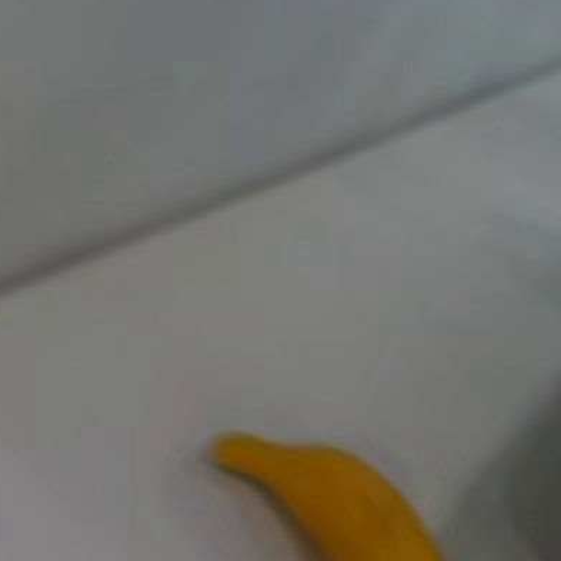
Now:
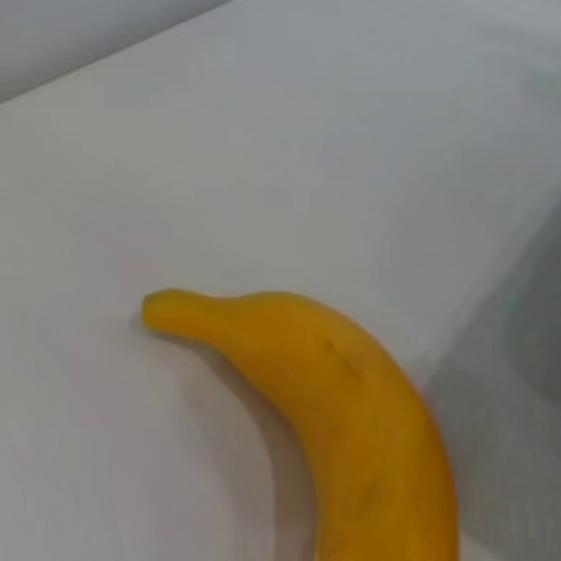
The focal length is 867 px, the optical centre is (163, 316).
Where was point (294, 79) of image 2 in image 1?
[332, 245]
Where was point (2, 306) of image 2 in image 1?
[84, 430]
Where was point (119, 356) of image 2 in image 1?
[179, 483]
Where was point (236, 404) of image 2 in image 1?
[274, 535]
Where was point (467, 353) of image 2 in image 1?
[467, 508]
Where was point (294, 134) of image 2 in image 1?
[331, 297]
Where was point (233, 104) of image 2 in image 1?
[280, 264]
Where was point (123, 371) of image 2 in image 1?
[182, 497]
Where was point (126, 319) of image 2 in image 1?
[185, 450]
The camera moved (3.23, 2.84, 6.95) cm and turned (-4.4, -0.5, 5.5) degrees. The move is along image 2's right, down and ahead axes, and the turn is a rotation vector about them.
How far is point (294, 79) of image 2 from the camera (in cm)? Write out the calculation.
In image 1: (332, 245)
Lens distortion: small
Without the rotation = (332, 245) rotated by (4.4, 0.5, -5.5) degrees = (331, 161)
Parallax in y = 161 - 79 = 82 px
Pixels from centre = 161 - 316 = -155 px
Depth = (focal length * move down - pixels from centre * move ahead) / parallax = (867 * 2.84 - (-155) * 6.95) / 82 = (2462.28 - (-1077.25)) / 82 = 3539.53 / 82 = 43.2 cm
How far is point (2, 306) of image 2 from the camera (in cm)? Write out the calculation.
In image 1: (84, 430)
Lens distortion: small
Without the rotation = (84, 430) rotated by (4.4, 0.5, -5.5) degrees = (100, 369)
Parallax in x = 100 - 2 = 98 px
Pixels from centre = 100 - 163 = -63 px
Depth = (focal length * move right - pixels from centre * move ahead) / parallax = (867 * 3.23 - (-63) * 6.95) / 98 = (2800.41 - (-437.85)) / 98 = 3238.26 / 98 = 33.0 cm
